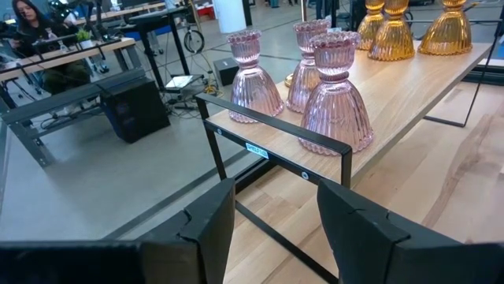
- Based on the hand-eye camera, up or down to aim at the pink holders near (331, 94)? Reply in plain English.
- From the wrist cam's viewpoint, getting the tool on the pink holders near (331, 94) means going up.
- how far do the fingers have to go forward to get to the pink holders near (331, 94)
A rough figure will do. Reply in plain English.
- The pink holders near (331, 94) lies ahead of the gripper tips, along the gripper axis, by 13 cm.
- Determine whether the pink holders near (331, 94) is positioned to the right of the gripper in the frame. (Y/N)
- Y
